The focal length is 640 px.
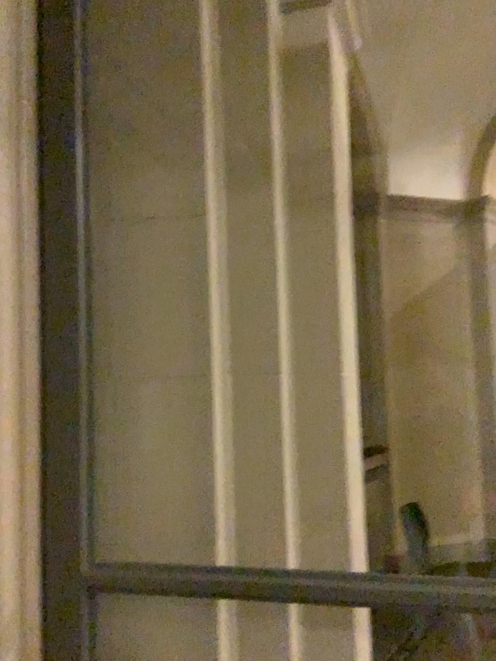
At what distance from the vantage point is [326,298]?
2.27 m

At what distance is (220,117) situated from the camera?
6.93 ft

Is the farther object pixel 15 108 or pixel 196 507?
pixel 196 507

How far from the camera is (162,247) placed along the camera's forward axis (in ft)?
6.74

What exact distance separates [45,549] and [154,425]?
0.47 meters

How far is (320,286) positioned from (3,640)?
143 centimetres

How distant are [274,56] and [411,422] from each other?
4.37 feet

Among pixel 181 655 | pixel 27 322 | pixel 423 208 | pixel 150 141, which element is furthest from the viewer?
pixel 150 141

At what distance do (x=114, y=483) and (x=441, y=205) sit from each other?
4.06 ft

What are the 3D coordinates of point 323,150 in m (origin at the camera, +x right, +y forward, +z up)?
(0.27, 2.29, 0.64)

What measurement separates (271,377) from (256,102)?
946 mm

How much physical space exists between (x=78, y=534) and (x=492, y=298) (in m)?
1.29

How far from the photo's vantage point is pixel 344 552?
7.12 feet

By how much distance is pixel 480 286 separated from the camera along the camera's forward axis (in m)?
1.57

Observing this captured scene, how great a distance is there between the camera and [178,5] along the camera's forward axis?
2.10 meters

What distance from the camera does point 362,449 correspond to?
6.98 feet

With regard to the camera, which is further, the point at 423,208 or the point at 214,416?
the point at 214,416

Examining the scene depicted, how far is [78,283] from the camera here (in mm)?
1916

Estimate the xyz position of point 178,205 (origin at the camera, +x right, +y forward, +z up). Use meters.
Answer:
(-0.22, 2.06, 0.40)

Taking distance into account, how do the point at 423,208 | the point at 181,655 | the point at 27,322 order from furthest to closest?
1. the point at 181,655
2. the point at 27,322
3. the point at 423,208

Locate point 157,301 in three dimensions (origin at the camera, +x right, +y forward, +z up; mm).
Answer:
(-289, 2043, 92)

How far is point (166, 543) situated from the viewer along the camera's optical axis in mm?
1974

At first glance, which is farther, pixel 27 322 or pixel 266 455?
pixel 266 455
